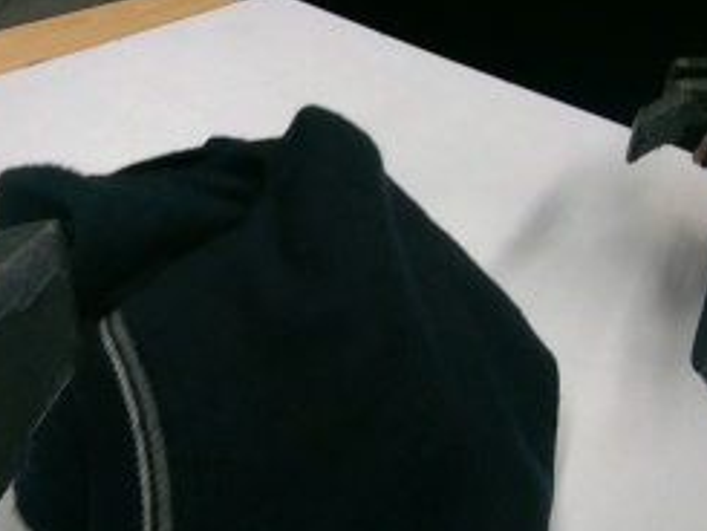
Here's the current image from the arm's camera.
Depth-wise, which is further back, the cloth at [336, 339] or pixel [642, 15]? -> Pixel [642, 15]
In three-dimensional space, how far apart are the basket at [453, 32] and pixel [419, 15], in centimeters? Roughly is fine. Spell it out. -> Not visible
What's the z-distance of pixel [347, 212] from the camera, in centimeters? Roughly is fine. Spell it out. -> Nineteen centimetres
